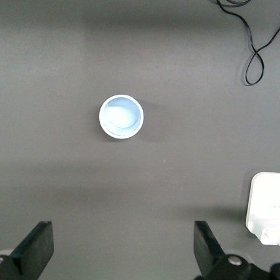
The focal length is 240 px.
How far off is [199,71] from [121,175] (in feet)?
1.03

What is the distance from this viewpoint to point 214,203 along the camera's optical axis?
635 mm

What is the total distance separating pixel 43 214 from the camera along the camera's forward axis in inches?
25.25

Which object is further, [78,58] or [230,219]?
[230,219]

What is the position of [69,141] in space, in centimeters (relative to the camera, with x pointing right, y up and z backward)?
(-17.8, -0.5, -60.4)

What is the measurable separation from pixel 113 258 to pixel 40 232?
603 mm

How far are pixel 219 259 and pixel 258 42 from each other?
22.84 inches

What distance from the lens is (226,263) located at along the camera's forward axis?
0.10m

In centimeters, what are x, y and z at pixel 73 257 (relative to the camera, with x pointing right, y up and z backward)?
(-18.7, -33.2, -66.6)

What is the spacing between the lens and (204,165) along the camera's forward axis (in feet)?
2.02

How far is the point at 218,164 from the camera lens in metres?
0.61

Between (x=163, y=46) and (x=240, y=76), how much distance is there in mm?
196

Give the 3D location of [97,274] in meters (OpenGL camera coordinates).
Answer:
(-0.121, -0.384, -0.676)

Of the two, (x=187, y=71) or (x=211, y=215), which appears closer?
(x=187, y=71)

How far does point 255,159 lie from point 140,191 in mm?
302

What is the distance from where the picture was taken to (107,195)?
631 millimetres

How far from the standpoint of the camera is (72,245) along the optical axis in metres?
0.66

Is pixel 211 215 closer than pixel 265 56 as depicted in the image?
No

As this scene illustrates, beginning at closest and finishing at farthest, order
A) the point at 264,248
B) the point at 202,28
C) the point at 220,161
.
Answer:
the point at 202,28 → the point at 220,161 → the point at 264,248

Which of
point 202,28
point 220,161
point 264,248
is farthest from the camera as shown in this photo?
point 264,248

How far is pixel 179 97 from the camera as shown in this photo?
584 mm

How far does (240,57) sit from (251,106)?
0.395 ft

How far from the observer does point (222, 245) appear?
25.92 inches
